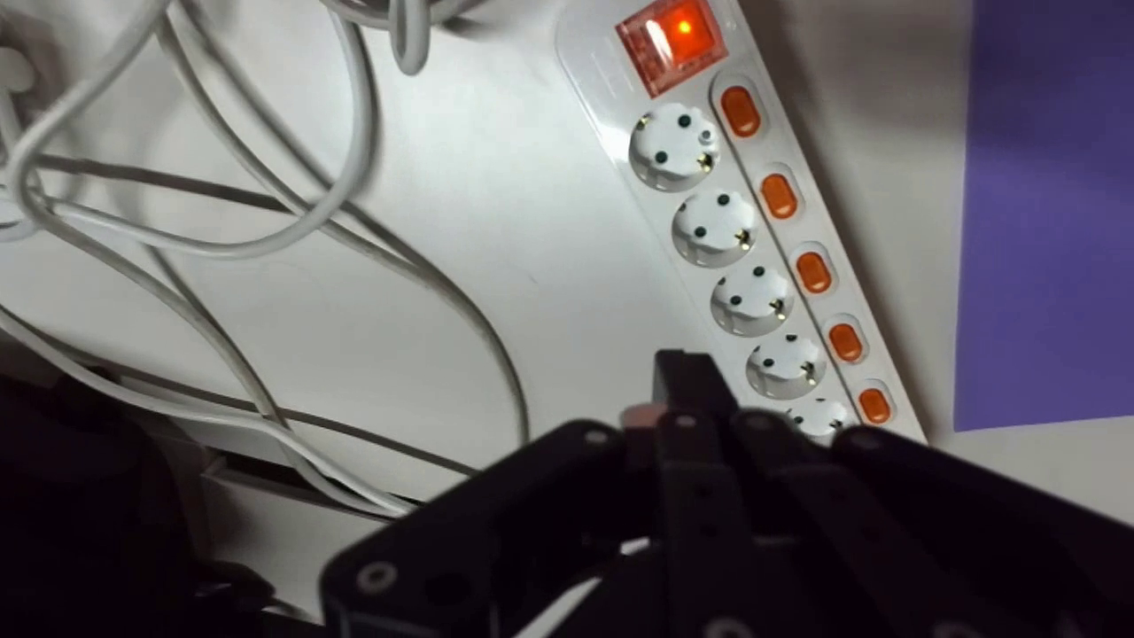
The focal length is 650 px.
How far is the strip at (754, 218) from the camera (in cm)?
28.6
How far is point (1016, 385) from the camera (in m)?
0.359
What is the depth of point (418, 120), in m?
0.329
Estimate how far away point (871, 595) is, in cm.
7.7
